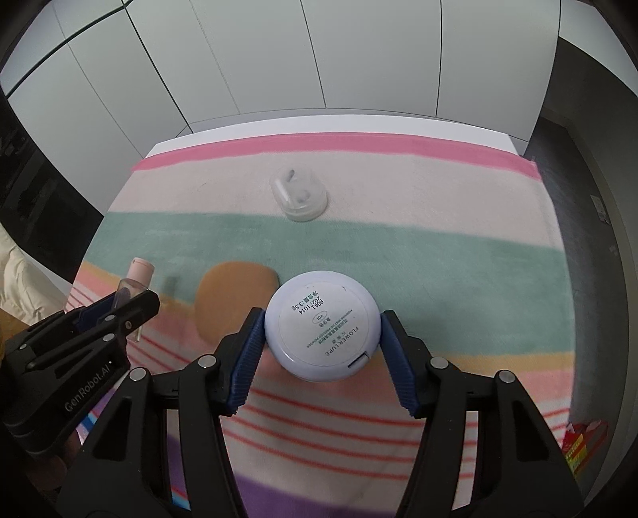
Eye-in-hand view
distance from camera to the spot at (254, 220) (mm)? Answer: 199
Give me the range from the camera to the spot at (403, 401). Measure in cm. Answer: 7.3
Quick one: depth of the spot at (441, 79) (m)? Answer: 0.655
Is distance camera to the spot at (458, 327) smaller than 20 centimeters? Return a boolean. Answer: true
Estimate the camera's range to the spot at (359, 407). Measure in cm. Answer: 11.9
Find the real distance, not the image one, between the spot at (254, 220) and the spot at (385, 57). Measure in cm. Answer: 86.5
